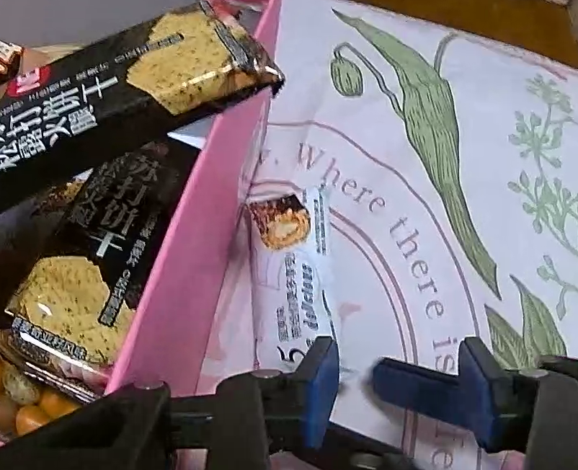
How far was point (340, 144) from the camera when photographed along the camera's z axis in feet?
1.02

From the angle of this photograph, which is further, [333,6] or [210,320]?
[333,6]

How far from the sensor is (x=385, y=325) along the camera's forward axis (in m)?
0.25

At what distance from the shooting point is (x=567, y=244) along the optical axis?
0.931ft

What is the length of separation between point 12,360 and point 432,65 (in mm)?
336

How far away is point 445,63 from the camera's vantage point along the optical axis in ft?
1.25

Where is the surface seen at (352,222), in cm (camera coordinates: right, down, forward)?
(3.3, -0.7, 27.9)

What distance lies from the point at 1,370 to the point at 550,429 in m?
0.19

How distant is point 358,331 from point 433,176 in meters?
0.11

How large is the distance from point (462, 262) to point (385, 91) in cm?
13.5

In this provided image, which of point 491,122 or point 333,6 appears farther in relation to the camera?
point 333,6

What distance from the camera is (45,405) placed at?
0.582ft

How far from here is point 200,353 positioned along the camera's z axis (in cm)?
21.7

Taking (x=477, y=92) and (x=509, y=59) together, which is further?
(x=509, y=59)

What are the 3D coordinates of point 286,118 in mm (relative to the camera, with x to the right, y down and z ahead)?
(-3, -69, 318)

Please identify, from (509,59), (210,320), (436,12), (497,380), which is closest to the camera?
(497,380)

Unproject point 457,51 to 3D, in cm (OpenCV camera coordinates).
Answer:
(13.0, -14.7, 39.7)

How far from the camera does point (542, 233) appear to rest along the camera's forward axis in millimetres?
286

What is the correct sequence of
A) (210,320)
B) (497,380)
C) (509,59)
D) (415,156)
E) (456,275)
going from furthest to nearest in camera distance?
(509,59)
(415,156)
(456,275)
(210,320)
(497,380)

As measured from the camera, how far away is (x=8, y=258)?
0.678 ft

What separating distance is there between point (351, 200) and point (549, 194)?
13.0 cm

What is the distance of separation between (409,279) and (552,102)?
0.21m

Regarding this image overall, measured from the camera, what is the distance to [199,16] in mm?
171
